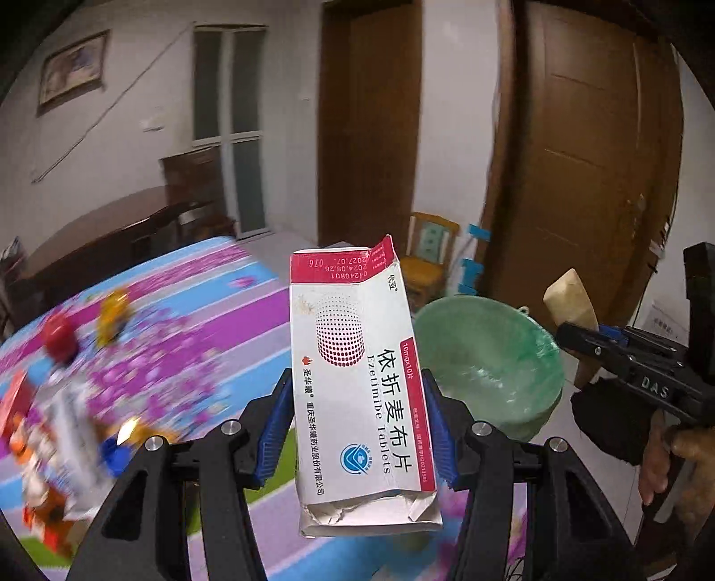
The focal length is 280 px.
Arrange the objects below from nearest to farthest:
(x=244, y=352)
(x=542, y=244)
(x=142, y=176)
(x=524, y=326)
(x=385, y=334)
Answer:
(x=385, y=334)
(x=244, y=352)
(x=524, y=326)
(x=542, y=244)
(x=142, y=176)

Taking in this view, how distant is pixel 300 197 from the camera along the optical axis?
2155 millimetres

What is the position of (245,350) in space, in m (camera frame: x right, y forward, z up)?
(-0.142, 0.326, -0.058)

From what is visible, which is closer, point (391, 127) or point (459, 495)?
point (459, 495)

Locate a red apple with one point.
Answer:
(57,334)

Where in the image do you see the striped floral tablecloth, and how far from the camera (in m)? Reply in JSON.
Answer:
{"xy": [201, 322], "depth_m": 0.361}

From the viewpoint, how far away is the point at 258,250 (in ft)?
6.98

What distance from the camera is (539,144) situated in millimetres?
940

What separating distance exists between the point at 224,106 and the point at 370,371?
2441 millimetres

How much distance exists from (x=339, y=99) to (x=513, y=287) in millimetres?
1740

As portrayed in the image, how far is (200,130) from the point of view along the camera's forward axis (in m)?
1.56

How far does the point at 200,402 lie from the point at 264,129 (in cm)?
237.1

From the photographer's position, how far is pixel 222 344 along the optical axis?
33.2 centimetres

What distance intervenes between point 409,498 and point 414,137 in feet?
4.95

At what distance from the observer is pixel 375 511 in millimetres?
80

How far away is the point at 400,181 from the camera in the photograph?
1626mm

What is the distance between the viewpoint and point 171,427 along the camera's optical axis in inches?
8.73

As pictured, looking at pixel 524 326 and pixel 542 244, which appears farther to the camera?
pixel 542 244

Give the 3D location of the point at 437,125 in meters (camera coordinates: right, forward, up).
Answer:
(0.396, 1.106, 0.880)
